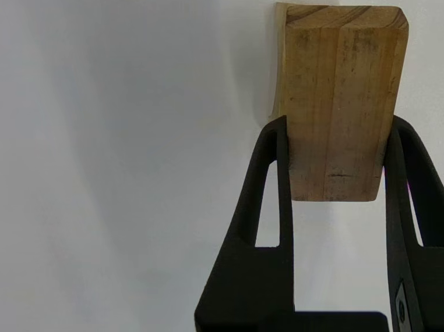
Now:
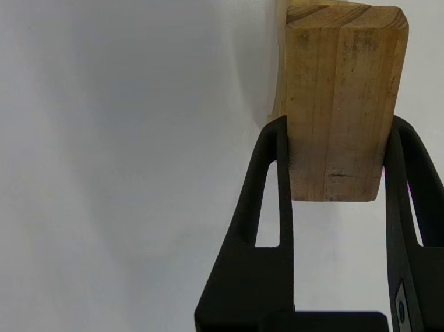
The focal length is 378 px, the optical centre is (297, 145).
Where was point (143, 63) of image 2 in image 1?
[149, 69]
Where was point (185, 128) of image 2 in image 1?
[188, 131]
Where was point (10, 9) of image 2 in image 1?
[28, 19]
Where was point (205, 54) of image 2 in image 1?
[208, 60]
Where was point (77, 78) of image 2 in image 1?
[87, 82]
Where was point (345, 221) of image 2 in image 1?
[343, 222]
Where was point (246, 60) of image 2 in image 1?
[246, 66]
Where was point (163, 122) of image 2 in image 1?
[168, 124]
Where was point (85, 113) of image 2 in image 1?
[95, 115]
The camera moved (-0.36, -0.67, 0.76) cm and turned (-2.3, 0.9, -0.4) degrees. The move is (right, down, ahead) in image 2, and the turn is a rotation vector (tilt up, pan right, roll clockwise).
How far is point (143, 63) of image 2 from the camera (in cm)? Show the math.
In image 1: (149, 69)
Lens distortion: small
With the camera's turn undone = (149, 69) rotated by (2.3, -0.9, 0.4) degrees = (141, 51)
Disparity in y = 51 - 63 = -12 px
Pixels from centre = 51 - 145 = -94 px
Depth = (focal length × move down - pixels from centre × move ahead) / disparity = (378 × (-0.67) - (-94) × 0.76) / (-12) = (-253.26 - (-71.44)) / (-12) = -181.82 / (-12) = 15.2 cm
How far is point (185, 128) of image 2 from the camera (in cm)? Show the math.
In image 1: (188, 131)
Lens distortion: small
With the camera's turn undone = (188, 131) rotated by (2.3, -0.9, 0.4) degrees = (181, 115)
Disparity in y = 115 - 128 = -13 px
Pixels from centre = 115 - 145 = -30 px
Depth = (focal length × move down - pixels from centre × move ahead) / disparity = (378 × (-0.67) - (-30) × 0.76) / (-13) = (-253.26 - (-22.8)) / (-13) = -230.46 / (-13) = 17.7 cm
